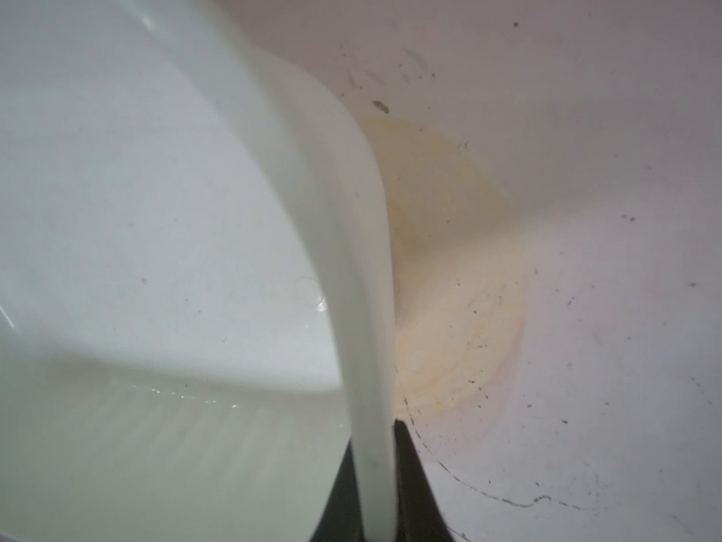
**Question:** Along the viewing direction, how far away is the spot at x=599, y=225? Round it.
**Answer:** ~12 cm.

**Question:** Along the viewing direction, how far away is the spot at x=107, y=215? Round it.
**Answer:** ~13 cm.

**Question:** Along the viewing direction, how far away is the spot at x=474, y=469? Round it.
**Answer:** ~16 cm.

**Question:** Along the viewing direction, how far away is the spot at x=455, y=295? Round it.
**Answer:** ~15 cm.

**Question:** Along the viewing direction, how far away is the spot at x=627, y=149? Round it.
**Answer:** ~11 cm.

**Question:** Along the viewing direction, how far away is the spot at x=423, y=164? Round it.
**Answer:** ~14 cm.

